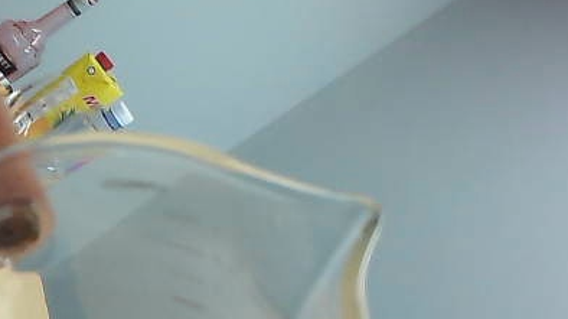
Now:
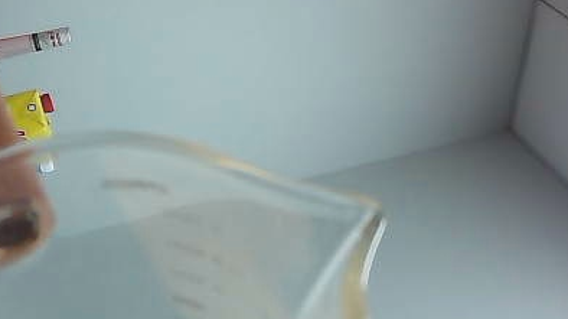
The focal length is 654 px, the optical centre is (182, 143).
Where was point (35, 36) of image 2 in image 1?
[70, 2]
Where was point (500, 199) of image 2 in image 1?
out of view
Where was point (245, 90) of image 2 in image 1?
out of view
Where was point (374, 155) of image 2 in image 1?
out of view
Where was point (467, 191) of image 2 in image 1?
out of view
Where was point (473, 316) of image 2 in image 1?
out of view
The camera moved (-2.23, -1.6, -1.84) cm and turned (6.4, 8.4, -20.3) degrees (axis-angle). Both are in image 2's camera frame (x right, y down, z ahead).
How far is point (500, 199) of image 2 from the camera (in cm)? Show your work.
In image 1: out of view, so can't triangulate
Depth by eye ≈ 232.8 cm
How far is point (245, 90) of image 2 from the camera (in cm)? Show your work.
In image 1: out of view, so can't triangulate
Depth by eye ≈ 220.5 cm
